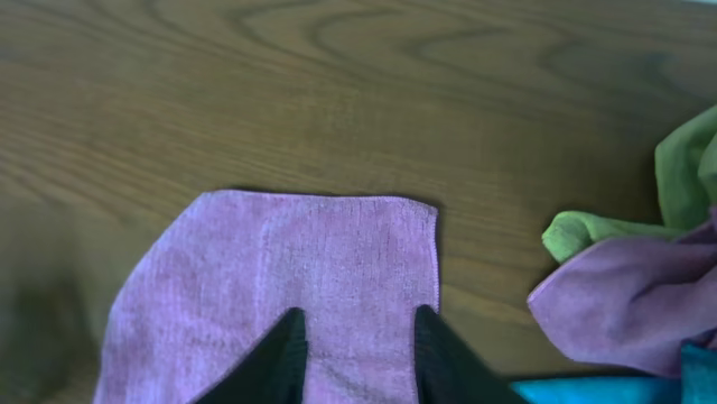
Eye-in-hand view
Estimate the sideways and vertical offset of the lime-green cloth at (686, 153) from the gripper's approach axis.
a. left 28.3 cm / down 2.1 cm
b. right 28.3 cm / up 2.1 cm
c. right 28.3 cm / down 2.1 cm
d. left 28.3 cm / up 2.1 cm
c
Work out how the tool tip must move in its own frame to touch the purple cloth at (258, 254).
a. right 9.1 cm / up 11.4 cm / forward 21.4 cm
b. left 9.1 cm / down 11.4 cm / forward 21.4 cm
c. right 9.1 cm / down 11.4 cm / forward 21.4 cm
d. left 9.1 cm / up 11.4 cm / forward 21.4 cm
b
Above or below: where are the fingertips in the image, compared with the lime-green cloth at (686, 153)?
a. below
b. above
a
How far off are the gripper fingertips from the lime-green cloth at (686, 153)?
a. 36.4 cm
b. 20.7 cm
a
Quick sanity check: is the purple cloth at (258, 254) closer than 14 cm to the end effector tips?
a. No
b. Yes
a
